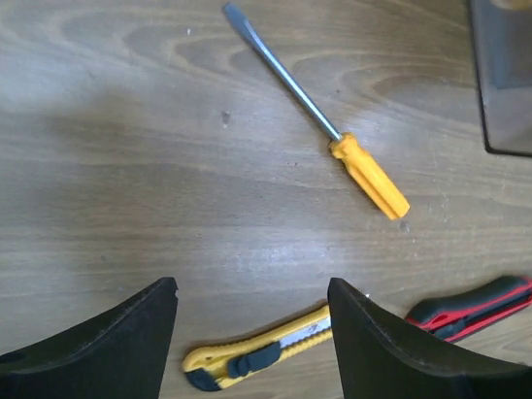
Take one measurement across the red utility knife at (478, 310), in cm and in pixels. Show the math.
Real size ≈ 3.2 cm
Opposite edges: (472, 290), (483, 327)
Size in the image = √((483 - 472)² + (327 - 290)²) = 39 px
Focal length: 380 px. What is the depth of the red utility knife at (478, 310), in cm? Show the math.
Distance from the camera = focal length · real size / size in the image = 380 · 3.2 / 39 = 31.2 cm
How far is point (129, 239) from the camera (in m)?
0.200
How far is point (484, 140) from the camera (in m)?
0.174
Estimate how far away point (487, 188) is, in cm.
29.7
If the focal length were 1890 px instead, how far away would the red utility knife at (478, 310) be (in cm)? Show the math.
Distance from the camera = focal length · real size / size in the image = 1890 · 3.2 / 39 = 155.1 cm
